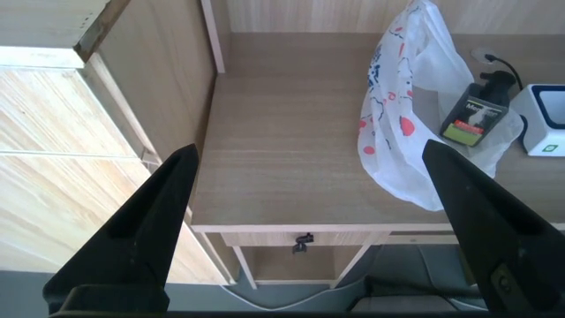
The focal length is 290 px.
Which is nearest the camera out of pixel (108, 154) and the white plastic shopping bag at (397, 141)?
Pixel (108, 154).

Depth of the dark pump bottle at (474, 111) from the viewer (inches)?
Around 17.5 inches.

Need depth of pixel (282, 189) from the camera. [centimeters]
45.2 centimeters.

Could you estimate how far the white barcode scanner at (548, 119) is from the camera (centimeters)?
Somewhere near 46.3 centimeters.

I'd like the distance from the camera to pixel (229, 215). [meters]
Pixel (229, 215) sits about 0.430 meters away.

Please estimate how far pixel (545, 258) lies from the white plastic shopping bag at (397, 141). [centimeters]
I get 36.8 centimeters.

